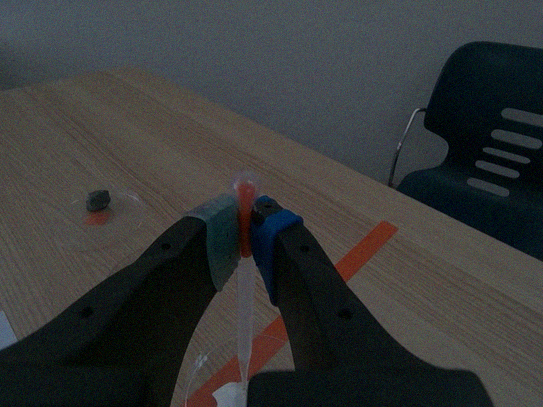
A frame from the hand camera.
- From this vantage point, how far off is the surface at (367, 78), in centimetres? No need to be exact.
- 90 cm
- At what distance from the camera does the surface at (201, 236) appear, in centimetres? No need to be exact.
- 10 cm
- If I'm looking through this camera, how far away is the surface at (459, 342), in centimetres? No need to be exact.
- 26 cm
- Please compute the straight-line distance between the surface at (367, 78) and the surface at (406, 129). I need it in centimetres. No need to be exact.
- 18 cm
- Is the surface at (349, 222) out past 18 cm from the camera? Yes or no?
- yes
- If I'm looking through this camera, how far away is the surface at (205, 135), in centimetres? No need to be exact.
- 50 cm
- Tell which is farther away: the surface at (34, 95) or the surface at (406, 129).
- the surface at (406, 129)
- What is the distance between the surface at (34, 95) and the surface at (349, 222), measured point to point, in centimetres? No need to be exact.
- 60 cm
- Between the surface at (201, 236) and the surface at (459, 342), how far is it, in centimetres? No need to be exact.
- 26 cm
